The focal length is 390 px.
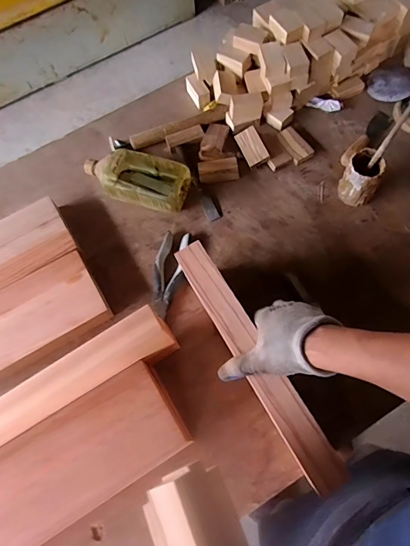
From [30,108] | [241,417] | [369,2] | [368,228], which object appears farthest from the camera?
[30,108]

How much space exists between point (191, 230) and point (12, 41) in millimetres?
1510

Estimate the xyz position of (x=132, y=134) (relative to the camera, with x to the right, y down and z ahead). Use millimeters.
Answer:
(-159, -305, 849)

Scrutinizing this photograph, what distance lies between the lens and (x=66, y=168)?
844 millimetres

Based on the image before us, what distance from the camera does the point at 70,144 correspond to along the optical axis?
2.754 feet

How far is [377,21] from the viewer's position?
799 millimetres

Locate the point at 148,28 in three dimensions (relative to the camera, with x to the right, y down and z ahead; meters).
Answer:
(-0.275, -1.194, 1.886)

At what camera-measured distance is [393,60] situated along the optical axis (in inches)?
34.41

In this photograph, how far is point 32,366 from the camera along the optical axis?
69.0cm

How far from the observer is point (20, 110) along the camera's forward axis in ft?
6.129

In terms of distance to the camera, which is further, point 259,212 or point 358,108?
point 358,108

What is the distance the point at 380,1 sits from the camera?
80.0cm

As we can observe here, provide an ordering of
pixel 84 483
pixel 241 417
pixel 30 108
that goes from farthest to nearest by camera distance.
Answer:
pixel 30 108 → pixel 241 417 → pixel 84 483

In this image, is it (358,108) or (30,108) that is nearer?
(358,108)

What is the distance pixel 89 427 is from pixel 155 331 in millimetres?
168

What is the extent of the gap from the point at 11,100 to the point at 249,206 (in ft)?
5.399

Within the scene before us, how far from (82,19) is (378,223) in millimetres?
1696

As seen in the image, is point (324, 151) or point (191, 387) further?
point (324, 151)

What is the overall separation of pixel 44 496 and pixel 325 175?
736 mm

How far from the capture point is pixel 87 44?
1.827 metres

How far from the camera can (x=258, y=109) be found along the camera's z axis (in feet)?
2.615

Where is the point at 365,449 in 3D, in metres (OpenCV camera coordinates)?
(0.341, 0.376, 0.824)

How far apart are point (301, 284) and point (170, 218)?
0.290 meters
